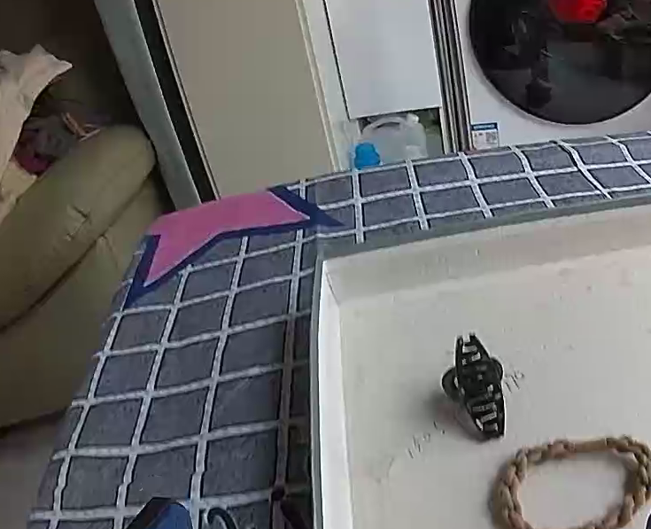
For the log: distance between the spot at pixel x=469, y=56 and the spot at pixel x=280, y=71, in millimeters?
around 463 mm
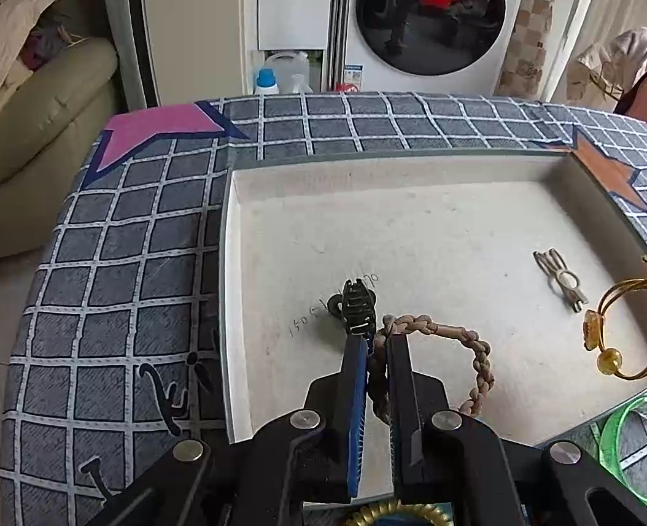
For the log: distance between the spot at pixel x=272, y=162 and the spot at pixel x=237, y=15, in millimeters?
around 755 mm
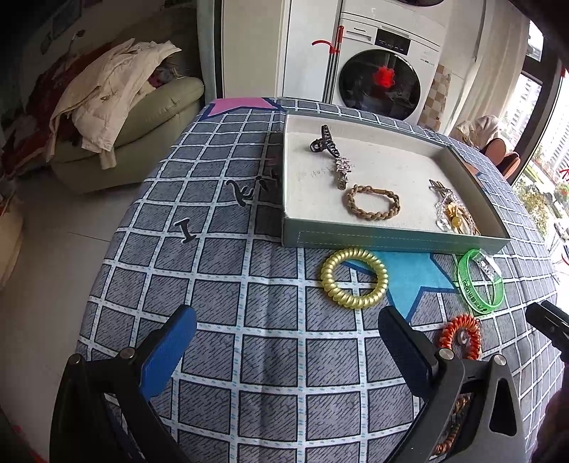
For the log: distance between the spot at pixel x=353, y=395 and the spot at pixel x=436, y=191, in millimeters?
around 274 mm
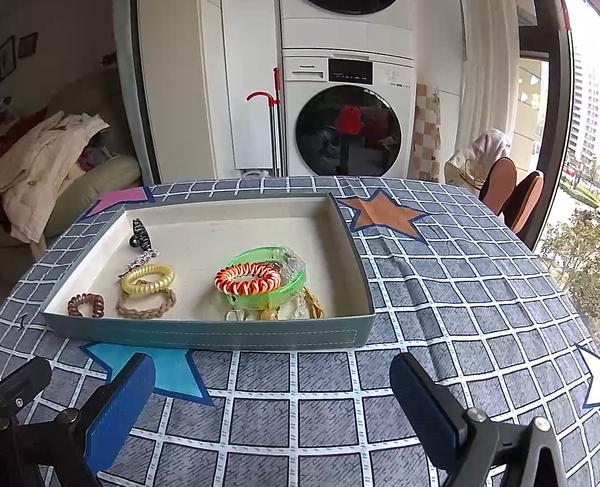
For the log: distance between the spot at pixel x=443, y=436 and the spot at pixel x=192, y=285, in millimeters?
around 245 mm
